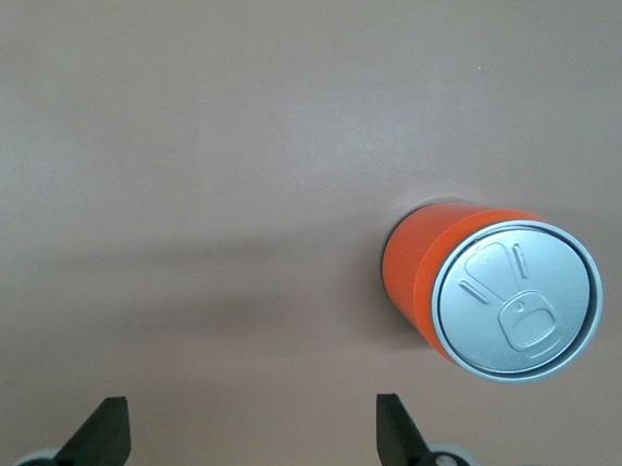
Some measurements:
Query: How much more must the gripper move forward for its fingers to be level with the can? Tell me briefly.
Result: 251 millimeters in the pointing direction.
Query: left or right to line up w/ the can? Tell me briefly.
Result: Right.
